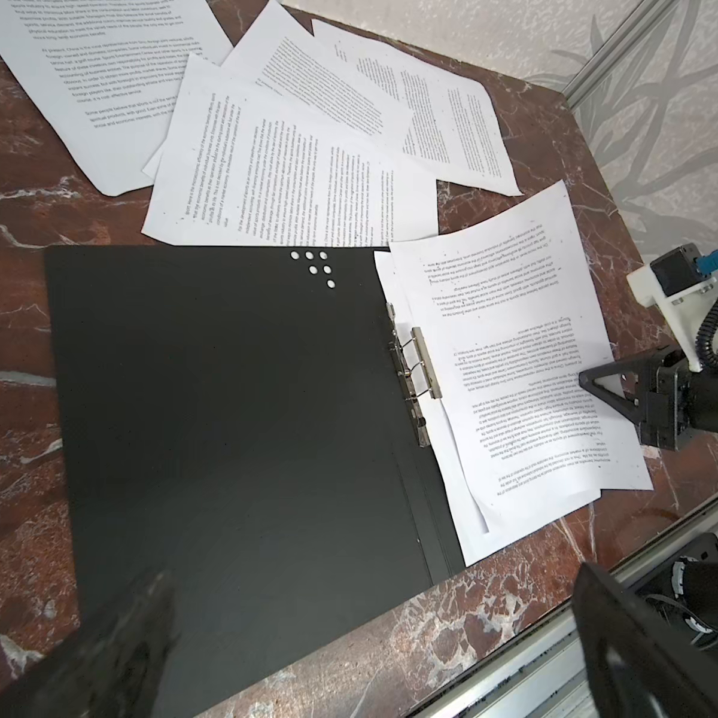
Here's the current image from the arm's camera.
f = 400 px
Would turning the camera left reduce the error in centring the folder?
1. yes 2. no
1. yes
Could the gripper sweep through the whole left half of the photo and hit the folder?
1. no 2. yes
2. yes
